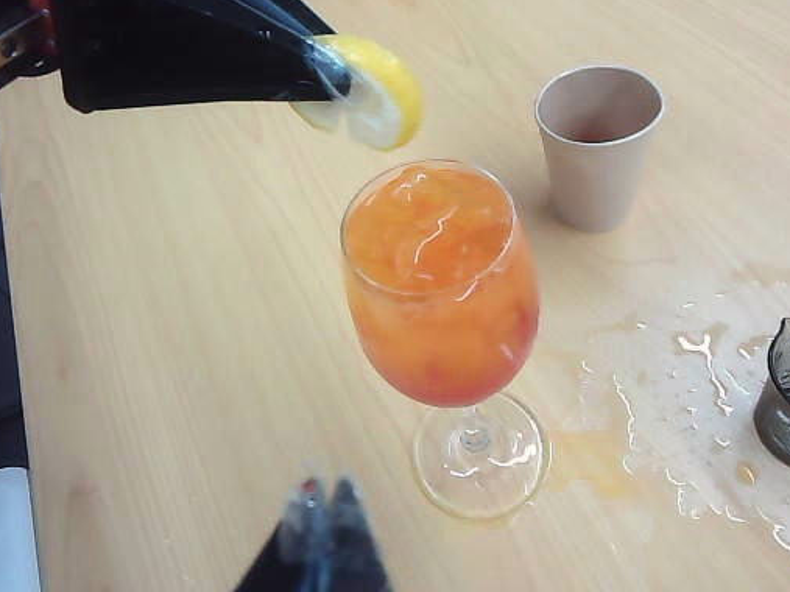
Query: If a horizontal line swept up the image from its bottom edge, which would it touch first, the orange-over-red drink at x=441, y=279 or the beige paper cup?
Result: The orange-over-red drink
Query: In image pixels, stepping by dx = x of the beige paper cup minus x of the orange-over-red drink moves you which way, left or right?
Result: Right
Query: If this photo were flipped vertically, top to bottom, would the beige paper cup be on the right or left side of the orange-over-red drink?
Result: Right
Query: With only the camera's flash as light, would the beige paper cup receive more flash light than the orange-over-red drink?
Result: No
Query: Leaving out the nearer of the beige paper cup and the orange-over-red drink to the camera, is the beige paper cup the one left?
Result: Yes
